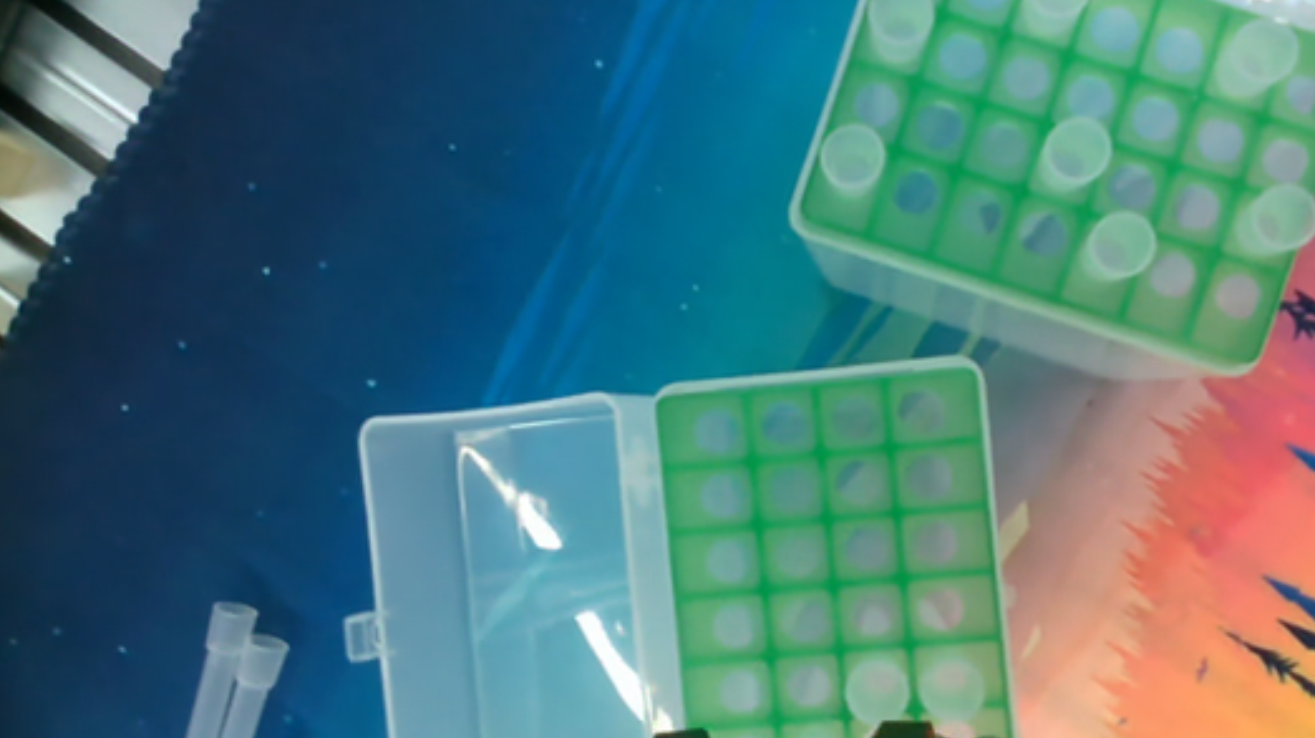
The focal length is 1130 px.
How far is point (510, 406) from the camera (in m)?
0.43
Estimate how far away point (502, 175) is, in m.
0.43
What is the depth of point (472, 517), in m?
0.43
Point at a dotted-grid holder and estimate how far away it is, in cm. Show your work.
Position in the image: (830, 515)
Endpoints: (673, 586), (996, 555)
Apparent size = sqrt((996 - 673)**2 + (586 - 555)**2) = 324 px
Physical size ~ 8.4 cm
Depth = focal length * physical size / apparent size = 1130 * 8.4 / 324 = 29.3 cm
